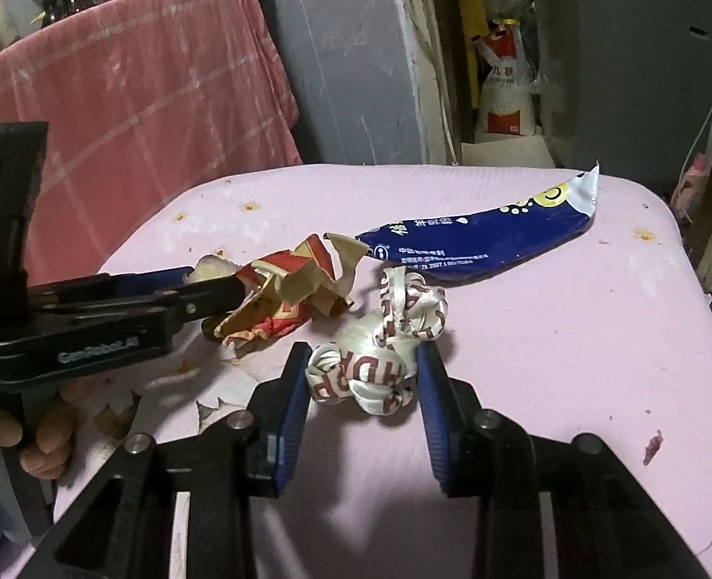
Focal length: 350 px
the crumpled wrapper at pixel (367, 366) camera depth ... 10 cm.
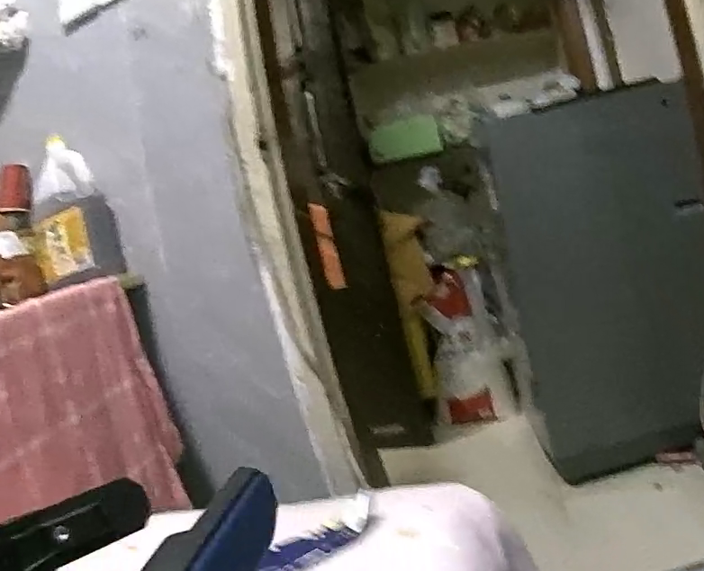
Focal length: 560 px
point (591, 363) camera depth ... 108 cm.
